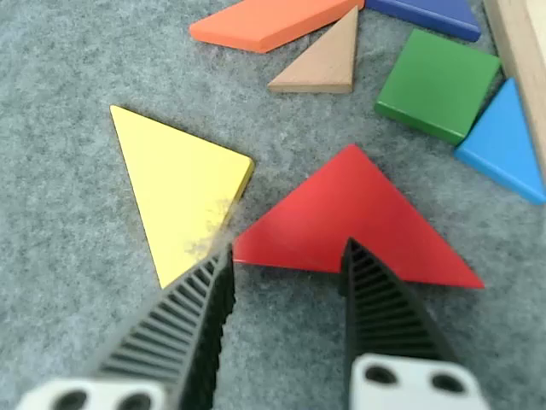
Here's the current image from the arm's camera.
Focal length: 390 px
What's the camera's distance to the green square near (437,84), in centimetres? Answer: 13.2
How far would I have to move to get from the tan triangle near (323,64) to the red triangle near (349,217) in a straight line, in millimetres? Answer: 58
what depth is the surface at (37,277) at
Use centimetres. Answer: 14.2
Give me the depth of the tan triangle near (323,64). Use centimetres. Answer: 14.5
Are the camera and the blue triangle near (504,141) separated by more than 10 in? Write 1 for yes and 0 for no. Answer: 0
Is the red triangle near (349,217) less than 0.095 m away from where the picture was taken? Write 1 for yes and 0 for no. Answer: 0
